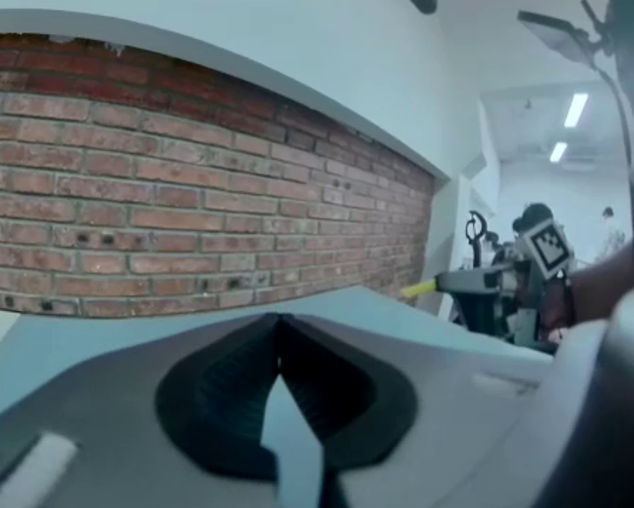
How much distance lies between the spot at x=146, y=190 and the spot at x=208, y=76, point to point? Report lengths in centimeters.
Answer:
34.5 centimeters.
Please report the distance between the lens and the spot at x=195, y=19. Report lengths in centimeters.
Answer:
23.4 centimeters.
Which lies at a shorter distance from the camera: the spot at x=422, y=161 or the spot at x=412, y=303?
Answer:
The spot at x=422, y=161.
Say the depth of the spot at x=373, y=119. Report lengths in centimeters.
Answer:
67.4 centimeters.
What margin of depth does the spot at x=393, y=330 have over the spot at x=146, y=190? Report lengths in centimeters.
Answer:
31.1 centimeters.
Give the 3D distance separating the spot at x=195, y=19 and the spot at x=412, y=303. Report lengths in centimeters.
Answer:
199.5 centimeters.
